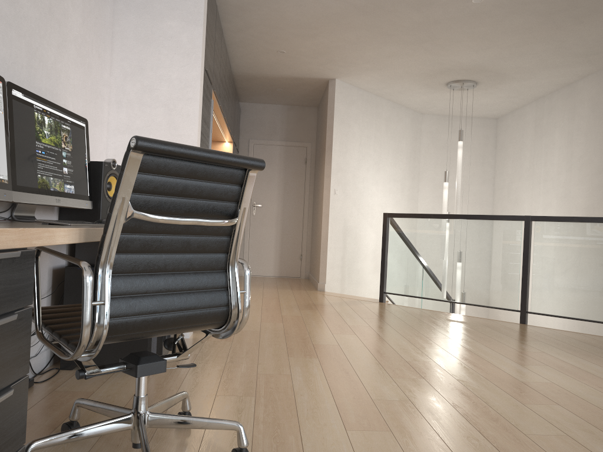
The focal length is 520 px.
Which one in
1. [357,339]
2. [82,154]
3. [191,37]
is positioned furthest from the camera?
[357,339]

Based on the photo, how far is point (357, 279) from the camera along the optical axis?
7116 mm

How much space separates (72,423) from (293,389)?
1.04 metres

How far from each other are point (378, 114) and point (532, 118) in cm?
213

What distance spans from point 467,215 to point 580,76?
7.97ft

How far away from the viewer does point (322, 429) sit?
6.65ft

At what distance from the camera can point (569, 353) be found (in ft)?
11.9

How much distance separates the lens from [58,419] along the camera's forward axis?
2.00 meters

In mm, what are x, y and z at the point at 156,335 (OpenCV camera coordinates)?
(-433, 329, 1565)

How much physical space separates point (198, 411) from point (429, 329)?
2609 mm

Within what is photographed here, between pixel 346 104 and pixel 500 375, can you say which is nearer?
pixel 500 375

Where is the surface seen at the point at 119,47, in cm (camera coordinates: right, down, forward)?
(-122, -120, 351)

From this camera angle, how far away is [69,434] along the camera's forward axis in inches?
59.8

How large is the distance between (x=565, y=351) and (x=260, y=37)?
3.96 metres

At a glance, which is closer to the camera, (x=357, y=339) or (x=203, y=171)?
(x=203, y=171)

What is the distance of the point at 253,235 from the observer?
8128 millimetres

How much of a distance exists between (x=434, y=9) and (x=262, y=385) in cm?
350

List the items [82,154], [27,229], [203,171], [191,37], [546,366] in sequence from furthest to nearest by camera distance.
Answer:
[191,37], [546,366], [82,154], [203,171], [27,229]

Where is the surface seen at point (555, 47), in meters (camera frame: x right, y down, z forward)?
(2.51, -1.77, 5.18)

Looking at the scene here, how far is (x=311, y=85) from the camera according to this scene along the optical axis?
6.96 m

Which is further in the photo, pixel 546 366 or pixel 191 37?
pixel 191 37

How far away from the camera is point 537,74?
19.8 feet

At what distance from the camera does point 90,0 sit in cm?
307
